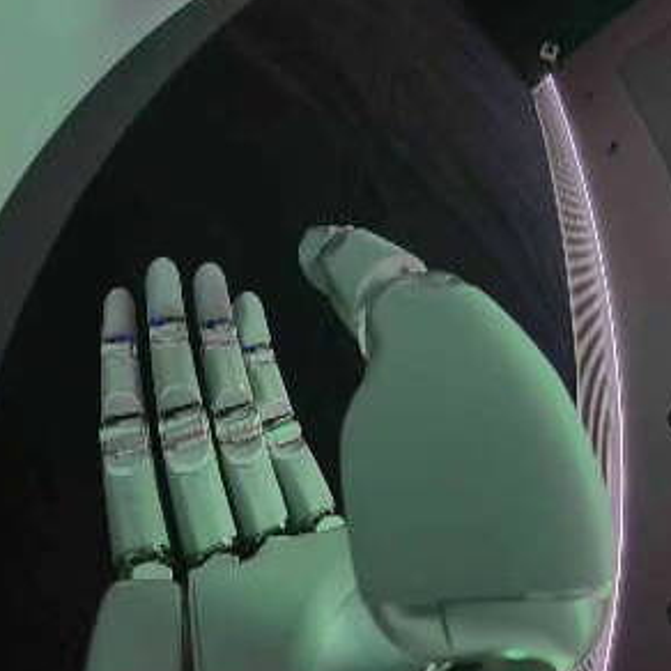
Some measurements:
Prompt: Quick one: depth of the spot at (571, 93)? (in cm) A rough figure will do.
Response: 170 centimetres

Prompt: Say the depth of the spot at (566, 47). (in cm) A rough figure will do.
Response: 165 centimetres

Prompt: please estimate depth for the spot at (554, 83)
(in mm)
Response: 1844 millimetres

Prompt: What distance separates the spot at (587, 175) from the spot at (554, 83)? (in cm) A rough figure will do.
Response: 85 centimetres

